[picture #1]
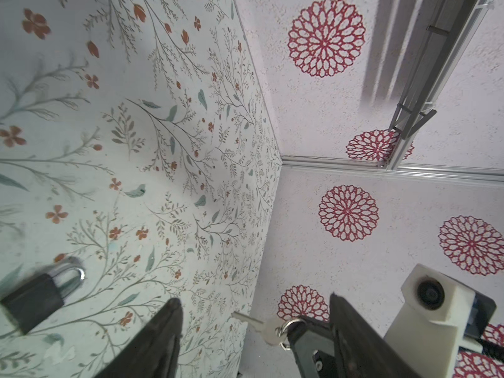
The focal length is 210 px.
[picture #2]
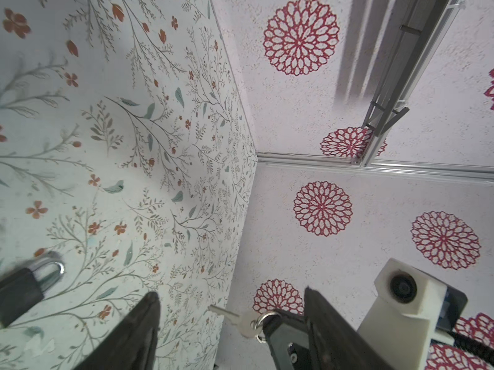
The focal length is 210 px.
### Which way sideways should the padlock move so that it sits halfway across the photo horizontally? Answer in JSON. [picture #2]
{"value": "right"}

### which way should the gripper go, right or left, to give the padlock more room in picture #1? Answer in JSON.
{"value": "right"}

